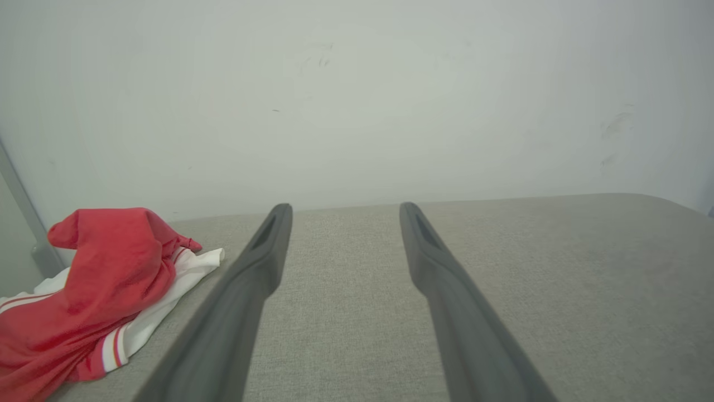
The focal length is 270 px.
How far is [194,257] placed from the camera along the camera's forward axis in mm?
320

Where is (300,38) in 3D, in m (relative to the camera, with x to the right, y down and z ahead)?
(-0.106, -0.302, 0.538)

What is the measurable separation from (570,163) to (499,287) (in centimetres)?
60.0

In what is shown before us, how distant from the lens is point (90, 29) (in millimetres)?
492

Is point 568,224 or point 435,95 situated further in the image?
point 435,95

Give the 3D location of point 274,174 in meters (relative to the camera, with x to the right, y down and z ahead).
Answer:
(-0.185, -0.039, 0.636)

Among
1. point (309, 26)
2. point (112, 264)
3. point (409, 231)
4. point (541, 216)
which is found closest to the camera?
point (409, 231)

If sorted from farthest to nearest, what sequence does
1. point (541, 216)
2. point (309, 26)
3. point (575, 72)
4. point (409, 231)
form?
point (575, 72) > point (309, 26) > point (541, 216) > point (409, 231)

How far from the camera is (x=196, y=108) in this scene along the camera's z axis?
1.861 ft

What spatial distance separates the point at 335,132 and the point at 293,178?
14.7cm

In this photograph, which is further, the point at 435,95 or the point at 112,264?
the point at 435,95

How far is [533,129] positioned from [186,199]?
2.800ft

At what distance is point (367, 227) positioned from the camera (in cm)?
42.9

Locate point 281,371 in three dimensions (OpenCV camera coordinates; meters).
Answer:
(-0.061, 0.150, 0.223)

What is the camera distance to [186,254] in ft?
1.074

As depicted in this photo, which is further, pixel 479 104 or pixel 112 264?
pixel 479 104

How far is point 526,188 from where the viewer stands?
0.718 metres

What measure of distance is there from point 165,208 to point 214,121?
253mm

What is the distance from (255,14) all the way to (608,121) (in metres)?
0.867

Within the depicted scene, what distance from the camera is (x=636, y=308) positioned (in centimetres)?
26.7

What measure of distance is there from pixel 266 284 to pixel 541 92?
76.0cm

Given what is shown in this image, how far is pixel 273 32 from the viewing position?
52.8 cm

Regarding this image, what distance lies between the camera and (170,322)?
27.0cm
